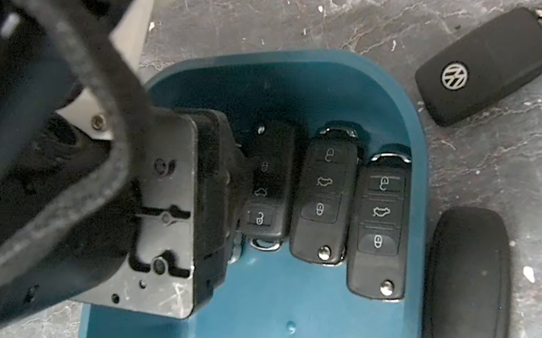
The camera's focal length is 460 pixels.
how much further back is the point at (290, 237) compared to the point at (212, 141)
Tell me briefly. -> 7.3 cm.
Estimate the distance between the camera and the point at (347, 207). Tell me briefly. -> Approximately 23.0 cm.
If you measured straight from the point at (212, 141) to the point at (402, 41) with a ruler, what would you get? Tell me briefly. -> About 13.4 cm.
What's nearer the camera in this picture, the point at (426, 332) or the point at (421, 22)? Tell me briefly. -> The closer one is the point at (426, 332).
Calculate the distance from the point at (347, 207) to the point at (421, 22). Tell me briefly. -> 10.5 cm
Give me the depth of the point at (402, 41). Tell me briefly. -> Close to 24.9 cm.
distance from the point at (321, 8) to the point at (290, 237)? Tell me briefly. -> I get 13.1 cm.
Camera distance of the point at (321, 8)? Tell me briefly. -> The point at (321, 8) sits about 27.9 cm away.
